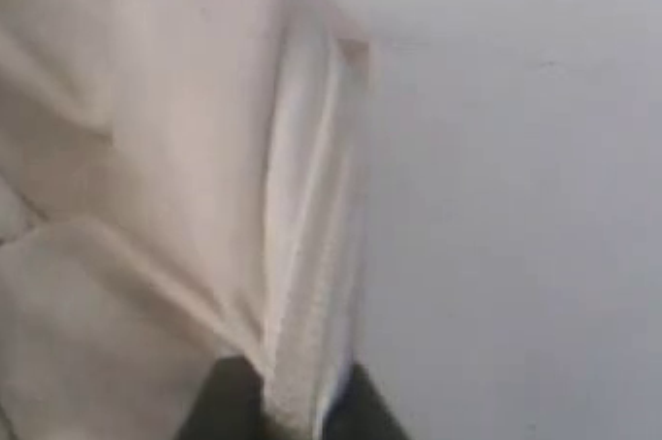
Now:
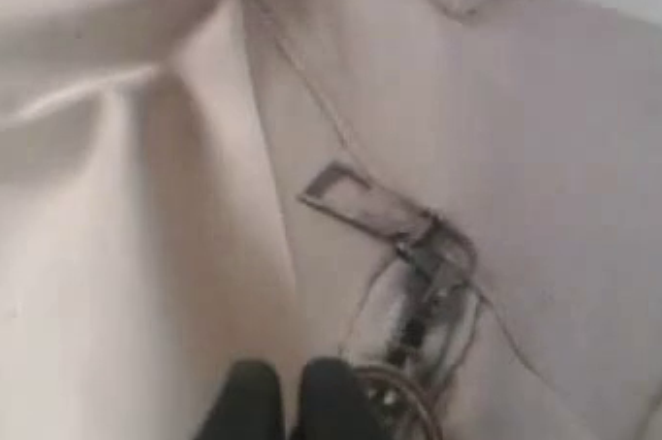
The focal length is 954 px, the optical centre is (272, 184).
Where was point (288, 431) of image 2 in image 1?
on the gripper
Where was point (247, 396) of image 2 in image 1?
on the gripper
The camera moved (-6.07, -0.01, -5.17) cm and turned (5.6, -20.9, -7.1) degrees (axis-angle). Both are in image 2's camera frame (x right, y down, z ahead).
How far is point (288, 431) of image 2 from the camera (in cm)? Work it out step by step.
Same point in image 1: it moves with the camera, so can't triangulate
Estimated depth ≈ 10.5 cm
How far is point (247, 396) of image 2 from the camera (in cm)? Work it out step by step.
Same point in image 1: it moves with the camera, so can't triangulate
Estimated depth ≈ 10.8 cm
